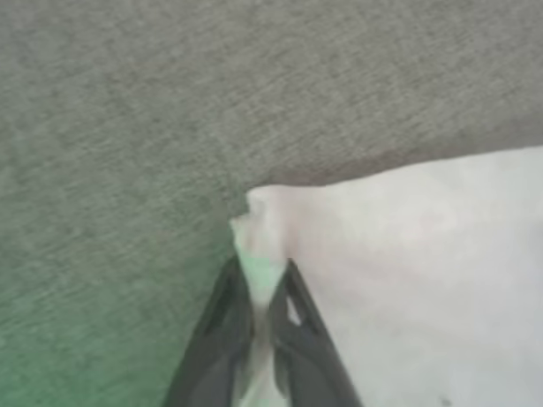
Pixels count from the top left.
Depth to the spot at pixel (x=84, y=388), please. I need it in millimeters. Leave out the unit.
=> 95
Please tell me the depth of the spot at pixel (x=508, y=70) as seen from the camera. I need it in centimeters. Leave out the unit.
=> 11.4
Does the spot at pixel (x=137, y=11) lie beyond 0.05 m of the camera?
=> Yes.
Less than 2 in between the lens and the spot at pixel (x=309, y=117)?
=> No.
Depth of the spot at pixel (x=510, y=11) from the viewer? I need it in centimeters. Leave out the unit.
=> 11.5
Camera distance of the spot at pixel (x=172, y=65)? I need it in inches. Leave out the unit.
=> 3.8
